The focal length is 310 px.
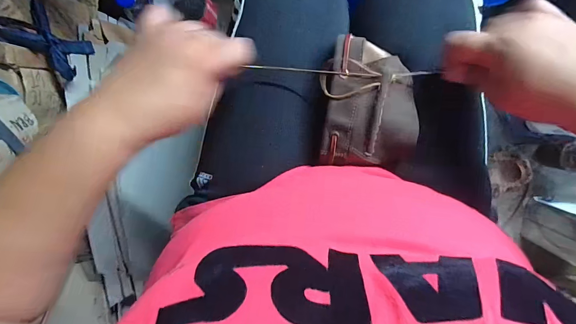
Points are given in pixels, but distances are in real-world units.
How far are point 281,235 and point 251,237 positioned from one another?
20 mm

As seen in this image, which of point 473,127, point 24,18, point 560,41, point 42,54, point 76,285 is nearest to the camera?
point 560,41

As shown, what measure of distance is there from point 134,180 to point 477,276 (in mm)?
569

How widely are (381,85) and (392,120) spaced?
1.30 inches

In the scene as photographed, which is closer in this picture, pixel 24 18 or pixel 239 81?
pixel 239 81

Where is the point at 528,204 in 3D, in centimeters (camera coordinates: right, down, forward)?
(57.7, 10.2, 74.6)

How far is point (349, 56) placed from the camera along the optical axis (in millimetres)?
283

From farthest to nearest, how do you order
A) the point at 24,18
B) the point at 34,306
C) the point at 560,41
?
the point at 24,18 > the point at 34,306 > the point at 560,41

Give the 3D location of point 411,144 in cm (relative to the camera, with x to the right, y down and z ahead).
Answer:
(11.3, -1.6, 28.5)

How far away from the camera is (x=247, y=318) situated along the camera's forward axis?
148 mm

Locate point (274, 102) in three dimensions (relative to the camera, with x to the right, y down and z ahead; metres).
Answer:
(-0.014, -0.062, 0.322)

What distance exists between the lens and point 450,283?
0.161 m

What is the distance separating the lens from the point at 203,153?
36.3cm

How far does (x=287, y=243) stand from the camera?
197 millimetres

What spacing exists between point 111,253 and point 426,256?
53.1cm

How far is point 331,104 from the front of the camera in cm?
29.2

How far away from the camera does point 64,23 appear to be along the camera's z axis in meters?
0.476

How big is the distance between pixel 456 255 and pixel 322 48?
0.720ft

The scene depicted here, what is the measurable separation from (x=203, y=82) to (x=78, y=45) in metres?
0.370

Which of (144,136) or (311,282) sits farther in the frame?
(144,136)

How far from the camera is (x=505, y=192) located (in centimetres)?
73.8

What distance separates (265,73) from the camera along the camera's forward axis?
0.314 metres

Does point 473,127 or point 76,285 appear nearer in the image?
point 473,127
